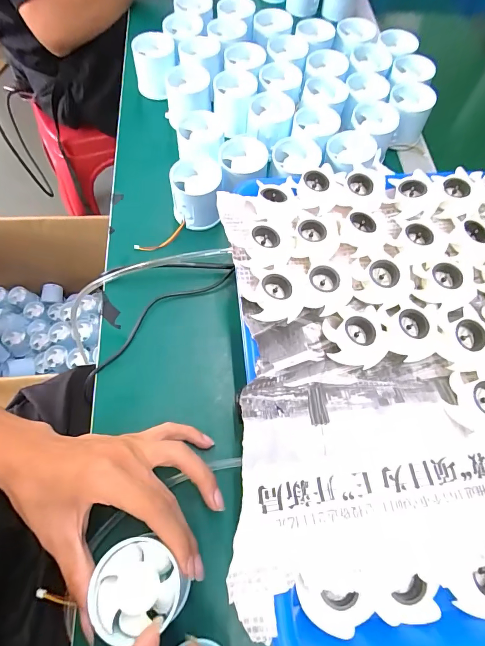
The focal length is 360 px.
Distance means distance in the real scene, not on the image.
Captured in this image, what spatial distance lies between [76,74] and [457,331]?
2.641 ft

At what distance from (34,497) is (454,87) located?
3.862 feet

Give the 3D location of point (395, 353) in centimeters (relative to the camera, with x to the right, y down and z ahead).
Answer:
(10.3, 2.0, 24.5)

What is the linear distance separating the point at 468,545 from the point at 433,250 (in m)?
0.193

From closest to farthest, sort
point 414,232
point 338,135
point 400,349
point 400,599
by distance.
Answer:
point 400,599 → point 400,349 → point 414,232 → point 338,135

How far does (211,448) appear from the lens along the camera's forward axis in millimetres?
302

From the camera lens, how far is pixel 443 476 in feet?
0.720

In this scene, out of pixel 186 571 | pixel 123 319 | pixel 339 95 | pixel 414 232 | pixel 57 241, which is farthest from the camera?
pixel 57 241

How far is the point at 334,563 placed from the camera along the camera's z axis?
196 mm

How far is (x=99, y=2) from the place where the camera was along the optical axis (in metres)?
0.524

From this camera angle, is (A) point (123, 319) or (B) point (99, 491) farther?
(A) point (123, 319)

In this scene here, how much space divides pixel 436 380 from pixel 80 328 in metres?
0.773

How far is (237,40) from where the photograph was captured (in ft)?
1.491

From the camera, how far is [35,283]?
976mm

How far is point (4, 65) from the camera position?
5.397ft

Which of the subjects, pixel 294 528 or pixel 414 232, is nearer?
pixel 294 528

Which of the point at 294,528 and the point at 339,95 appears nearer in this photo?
the point at 294,528

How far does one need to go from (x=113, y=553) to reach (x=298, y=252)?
23.4cm

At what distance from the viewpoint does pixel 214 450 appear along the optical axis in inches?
11.84

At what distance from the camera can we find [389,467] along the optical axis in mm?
218

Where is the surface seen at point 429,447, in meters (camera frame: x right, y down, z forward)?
(0.116, 0.077, 0.226)

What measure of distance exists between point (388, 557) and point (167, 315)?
254 millimetres

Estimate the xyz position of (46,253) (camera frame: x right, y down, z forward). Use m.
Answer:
(-0.467, -0.165, 0.864)
